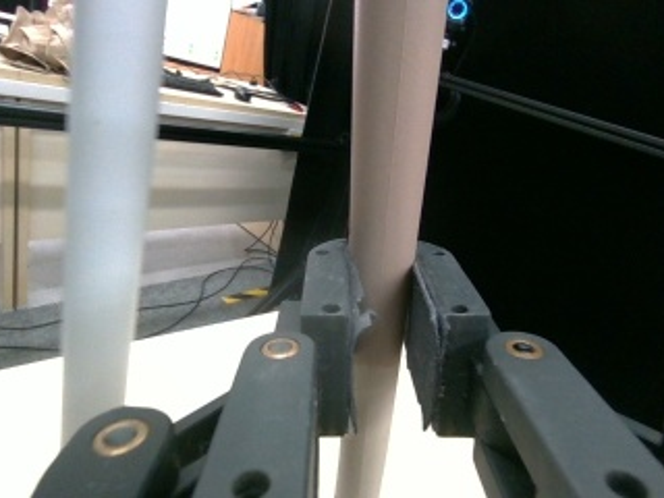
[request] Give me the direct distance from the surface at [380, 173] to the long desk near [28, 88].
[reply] ~1.334 meters.
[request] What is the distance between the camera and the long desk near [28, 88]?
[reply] ~1.109 meters.
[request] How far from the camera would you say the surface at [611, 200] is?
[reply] ~1.090 meters.
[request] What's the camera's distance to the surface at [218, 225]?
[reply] ~1.806 meters.
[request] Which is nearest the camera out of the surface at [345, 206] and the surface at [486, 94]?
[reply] The surface at [486, 94].
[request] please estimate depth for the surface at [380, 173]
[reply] ~0.082 meters.
